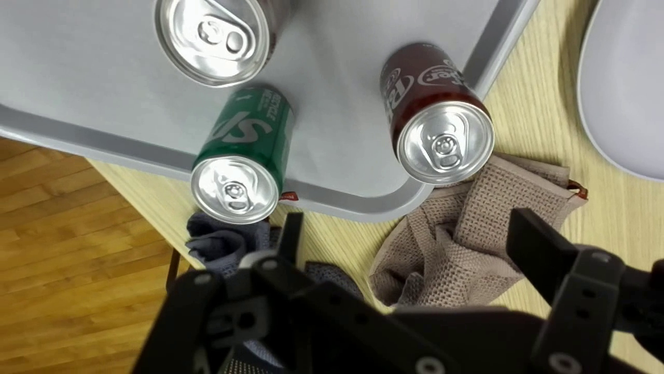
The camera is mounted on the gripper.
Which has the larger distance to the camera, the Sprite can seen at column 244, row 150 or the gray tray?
the gray tray
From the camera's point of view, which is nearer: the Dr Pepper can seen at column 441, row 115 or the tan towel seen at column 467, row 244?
the Dr Pepper can
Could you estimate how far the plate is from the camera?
0.300 m
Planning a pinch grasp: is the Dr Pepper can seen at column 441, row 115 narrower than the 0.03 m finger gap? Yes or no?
no
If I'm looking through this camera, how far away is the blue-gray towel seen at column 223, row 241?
0.364 m
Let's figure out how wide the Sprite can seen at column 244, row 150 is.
0.052 m
